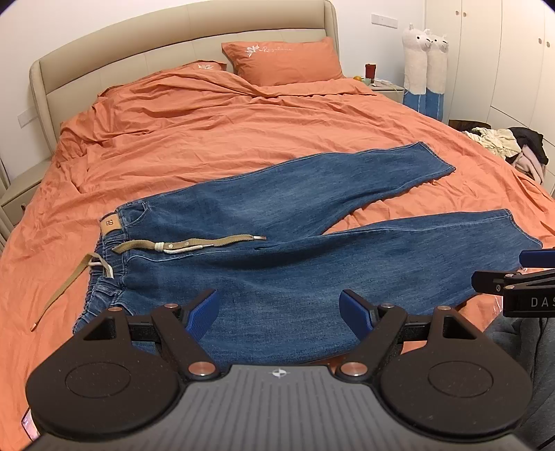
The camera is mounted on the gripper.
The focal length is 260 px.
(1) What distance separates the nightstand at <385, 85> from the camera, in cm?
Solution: 161.8 centimetres.
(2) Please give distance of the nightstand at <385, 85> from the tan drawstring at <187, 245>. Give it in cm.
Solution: 191.5 centimetres.
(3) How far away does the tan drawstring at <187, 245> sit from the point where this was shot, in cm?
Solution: 43.8 centimetres.
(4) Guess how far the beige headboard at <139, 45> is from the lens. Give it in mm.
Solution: 947 millimetres.
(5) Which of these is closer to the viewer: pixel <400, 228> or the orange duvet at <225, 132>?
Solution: Pixel <400, 228>.
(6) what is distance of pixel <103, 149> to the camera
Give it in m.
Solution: 0.795 metres.
